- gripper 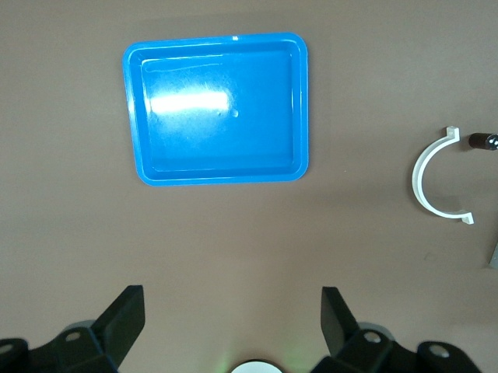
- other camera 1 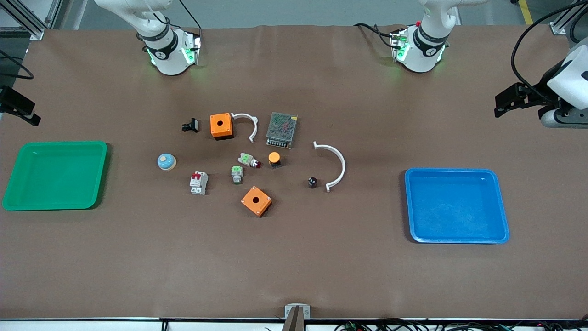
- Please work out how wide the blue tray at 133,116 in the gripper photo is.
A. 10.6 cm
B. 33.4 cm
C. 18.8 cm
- B
